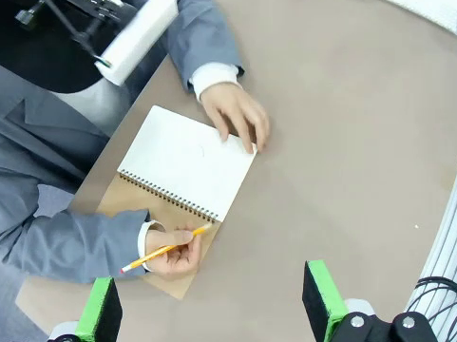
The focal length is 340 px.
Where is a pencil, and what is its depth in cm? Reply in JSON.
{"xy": [201, 230], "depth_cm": 51.8}
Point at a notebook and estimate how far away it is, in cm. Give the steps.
Position in the image: (178, 173)
Endpoints: (126, 154), (230, 204)
Span in the image = √((230 − 126)² + (204 − 154)²) = 115 px
Physical span ≈ 20.5 cm
Depth = focal length × physical span / span in the image = 340 × 20.5 / 115 = 60.6 cm
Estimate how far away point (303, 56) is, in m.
0.589
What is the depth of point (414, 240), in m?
0.460
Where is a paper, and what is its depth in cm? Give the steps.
Position in the image: (178, 154)
Endpoints: (138, 134), (239, 185)
Span in the image = √((239 − 138)² + (185 − 134)²) = 113 px
Physical span ≈ 20.4 cm
Depth = focal length × physical span / span in the image = 340 × 20.4 / 113 = 61.4 cm
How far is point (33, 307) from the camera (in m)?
0.583
